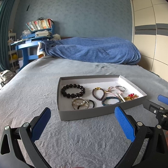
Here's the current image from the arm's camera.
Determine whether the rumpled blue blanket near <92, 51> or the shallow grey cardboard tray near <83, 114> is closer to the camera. shallow grey cardboard tray
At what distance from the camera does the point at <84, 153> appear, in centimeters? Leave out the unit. 10.3
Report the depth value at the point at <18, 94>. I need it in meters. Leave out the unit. 0.231
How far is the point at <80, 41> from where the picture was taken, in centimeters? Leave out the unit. 107.3
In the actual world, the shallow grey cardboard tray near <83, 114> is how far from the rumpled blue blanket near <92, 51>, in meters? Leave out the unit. 0.876
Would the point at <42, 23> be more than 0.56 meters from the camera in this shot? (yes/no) Yes.
